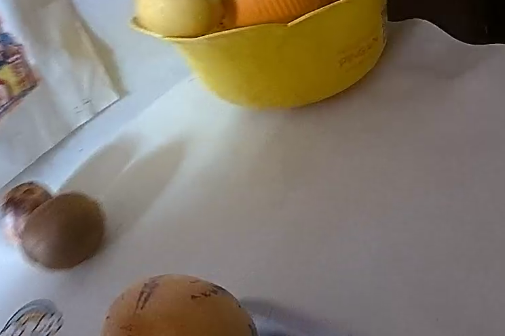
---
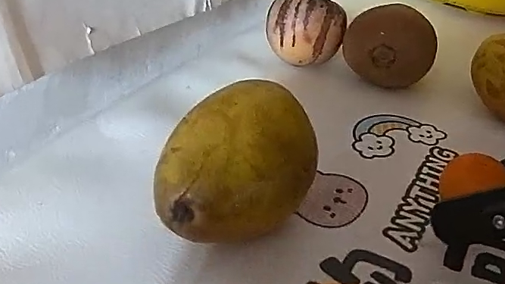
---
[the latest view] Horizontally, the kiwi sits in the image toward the right.
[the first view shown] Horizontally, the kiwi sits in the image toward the left.
